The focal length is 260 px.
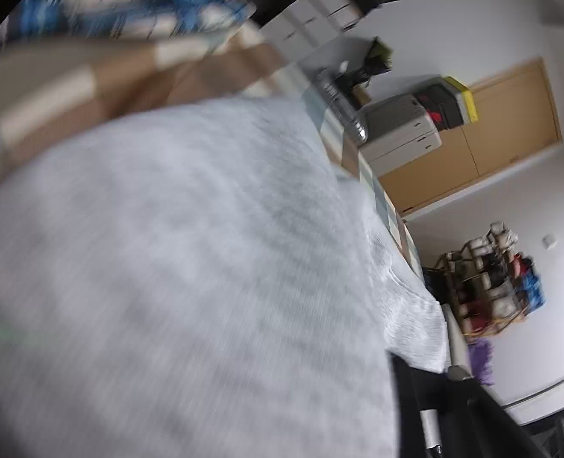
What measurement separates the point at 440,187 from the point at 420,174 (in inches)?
10.84

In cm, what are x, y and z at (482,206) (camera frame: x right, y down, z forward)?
(176.7, -22.5, 183.3)

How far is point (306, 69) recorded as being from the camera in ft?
5.501

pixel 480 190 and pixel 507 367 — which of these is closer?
pixel 507 367

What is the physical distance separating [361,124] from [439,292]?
1190mm

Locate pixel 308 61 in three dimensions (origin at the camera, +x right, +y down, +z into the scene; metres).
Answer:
(0.164, -1.215, 1.619)

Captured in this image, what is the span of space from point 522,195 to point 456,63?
126.5cm

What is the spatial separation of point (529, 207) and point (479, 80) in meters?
1.129

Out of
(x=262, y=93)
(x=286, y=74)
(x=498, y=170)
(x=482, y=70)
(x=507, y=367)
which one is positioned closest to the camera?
(x=262, y=93)

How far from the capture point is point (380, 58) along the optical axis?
1.375 metres

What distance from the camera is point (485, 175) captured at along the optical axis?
1.925 m

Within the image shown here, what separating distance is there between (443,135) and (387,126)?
68.2cm

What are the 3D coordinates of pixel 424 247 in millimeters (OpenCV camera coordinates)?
(1231, 154, 2027)

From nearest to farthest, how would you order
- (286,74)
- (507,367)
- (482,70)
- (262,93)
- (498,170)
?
(262,93)
(286,74)
(507,367)
(482,70)
(498,170)

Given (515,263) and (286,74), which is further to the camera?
(515,263)

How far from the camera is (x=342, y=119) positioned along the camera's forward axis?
1336 mm

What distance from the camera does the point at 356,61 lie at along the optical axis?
157.6 cm

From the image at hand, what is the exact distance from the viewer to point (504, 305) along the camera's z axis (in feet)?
3.461

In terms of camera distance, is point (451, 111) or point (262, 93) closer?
point (262, 93)

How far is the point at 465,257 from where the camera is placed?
1.488 meters

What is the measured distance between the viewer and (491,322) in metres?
1.093

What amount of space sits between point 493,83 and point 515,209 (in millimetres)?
1077

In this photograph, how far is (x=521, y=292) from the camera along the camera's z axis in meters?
0.998
